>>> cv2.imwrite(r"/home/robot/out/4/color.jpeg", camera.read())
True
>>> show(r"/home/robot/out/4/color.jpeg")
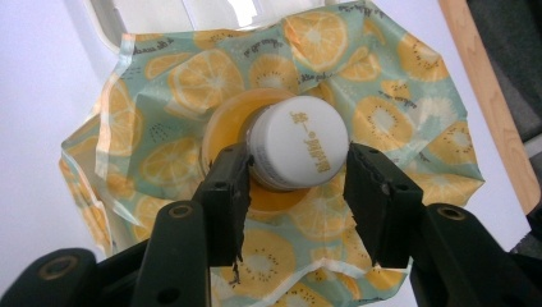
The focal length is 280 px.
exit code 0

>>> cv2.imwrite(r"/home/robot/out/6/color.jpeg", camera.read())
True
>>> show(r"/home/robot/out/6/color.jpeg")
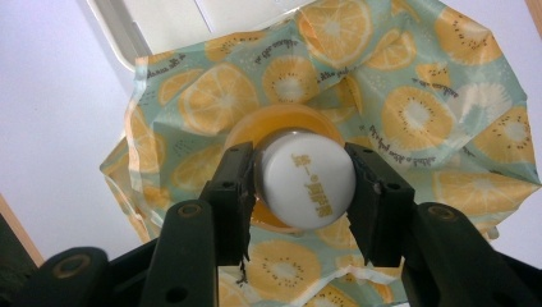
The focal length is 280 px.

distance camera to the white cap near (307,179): 89 millimetres.
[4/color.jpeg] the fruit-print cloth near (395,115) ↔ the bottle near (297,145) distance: 151 millimetres.
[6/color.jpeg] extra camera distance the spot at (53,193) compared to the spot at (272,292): 50 millimetres.
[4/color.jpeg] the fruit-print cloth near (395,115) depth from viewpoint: 213 millimetres.
